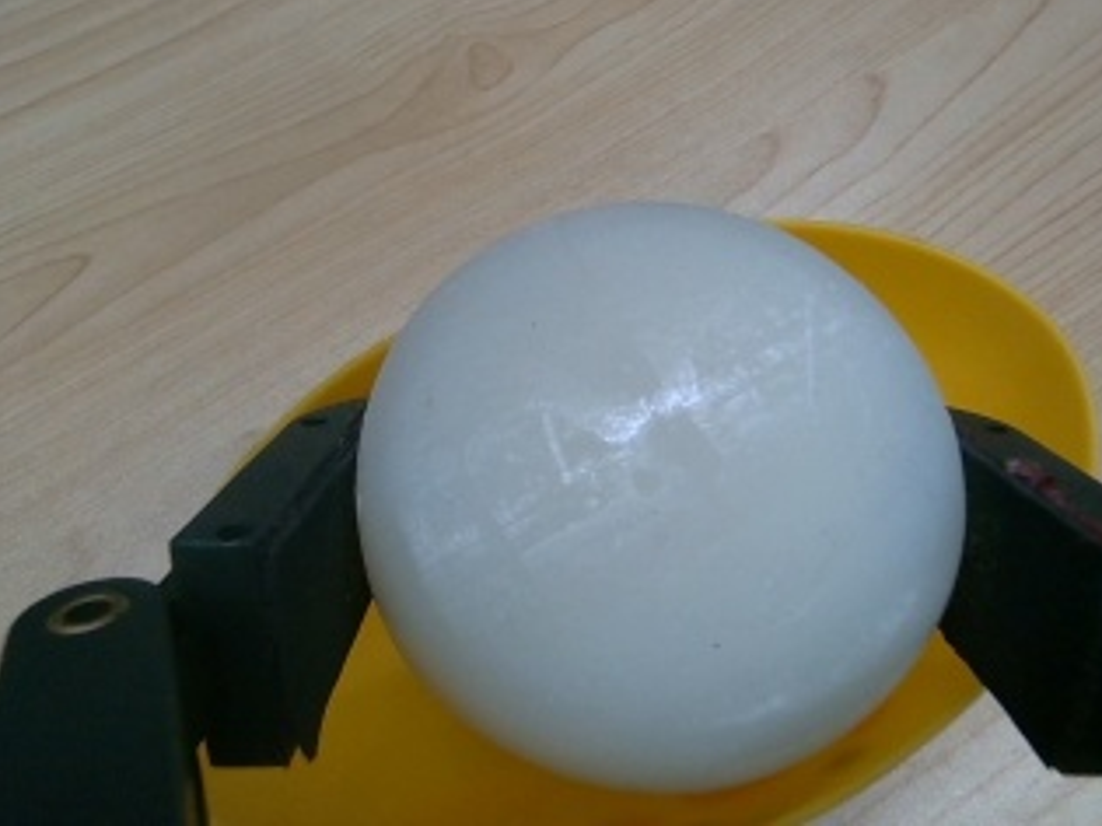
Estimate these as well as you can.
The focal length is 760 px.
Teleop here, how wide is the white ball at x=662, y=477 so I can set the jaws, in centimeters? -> about 5.5 cm
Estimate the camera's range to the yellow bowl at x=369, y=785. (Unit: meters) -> about 0.092 m
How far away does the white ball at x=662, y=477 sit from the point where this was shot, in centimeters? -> about 6.5 cm
